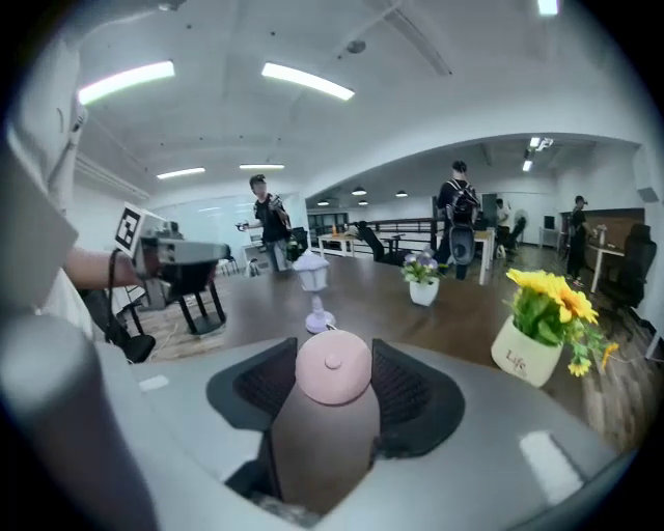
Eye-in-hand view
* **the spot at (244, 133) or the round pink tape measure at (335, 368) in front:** The round pink tape measure at (335, 368)
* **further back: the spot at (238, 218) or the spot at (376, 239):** The spot at (238, 218)
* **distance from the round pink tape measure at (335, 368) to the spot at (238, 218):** 5.53 m
